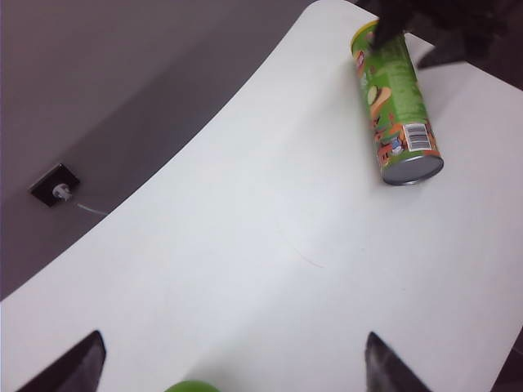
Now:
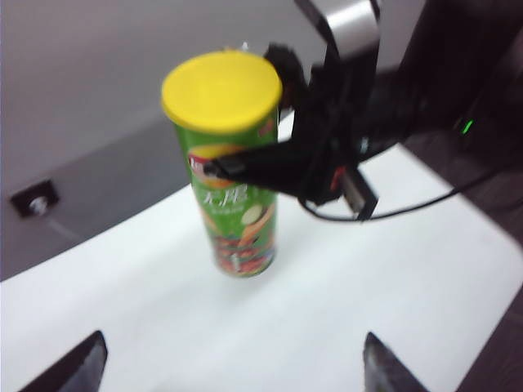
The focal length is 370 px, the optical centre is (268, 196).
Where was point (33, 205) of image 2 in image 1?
[55, 192]
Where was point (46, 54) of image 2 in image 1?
[9, 31]
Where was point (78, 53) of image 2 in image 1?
[42, 22]
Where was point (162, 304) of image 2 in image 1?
[187, 276]
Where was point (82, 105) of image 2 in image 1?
[68, 79]
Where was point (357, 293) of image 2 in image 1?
[398, 225]
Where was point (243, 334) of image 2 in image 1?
[278, 292]
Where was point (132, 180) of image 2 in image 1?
[147, 145]
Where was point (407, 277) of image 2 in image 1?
[455, 195]
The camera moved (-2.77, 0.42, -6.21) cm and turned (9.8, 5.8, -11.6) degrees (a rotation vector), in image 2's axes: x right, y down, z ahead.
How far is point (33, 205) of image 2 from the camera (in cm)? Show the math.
Match in image 1: (55, 192)
Lens distortion: small
Corrected for the turn = (55, 192) rotated by (-9.8, -5.8, 11.6) degrees = (0, 207)
Parallax in x = 0 - 33 = -33 px
Pixels from centre = 0 - 268 = -268 px
Depth = (focal length * move right - pixels from centre * move ahead) / parallax = (370 * (-2.77) - (-268) * (-6.21)) / (-33) = (-1024.9 - 1664.28) / (-33) = -2689.18 / (-33) = 81.5 cm
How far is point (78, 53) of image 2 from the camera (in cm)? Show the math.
Match in image 1: (42, 22)
Lens distortion: small
Corrected for the turn = (42, 22) rotated by (-9.8, -5.8, 11.6) degrees = (41, 42)
Parallax in x = 41 - 78 = -37 px
Pixels from centre = 41 - 268 = -227 px
Depth = (focal length * move right - pixels from centre * move ahead) / parallax = (370 * (-2.77) - (-227) * (-6.21)) / (-37) = (-1024.9 - 1409.67) / (-37) = -2434.57 / (-37) = 65.8 cm
